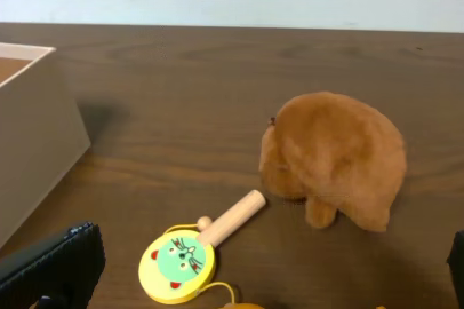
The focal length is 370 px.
### If the plush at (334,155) were pushed directly away from the centre of the photo, which way would it move in the image, left or right?
(1) right (2) left
1

### If this image were projected onto a see-through screen, is the square white cardboard box at (0,139) on the right or left for viewers on the projector's side?
(1) left (2) right
1

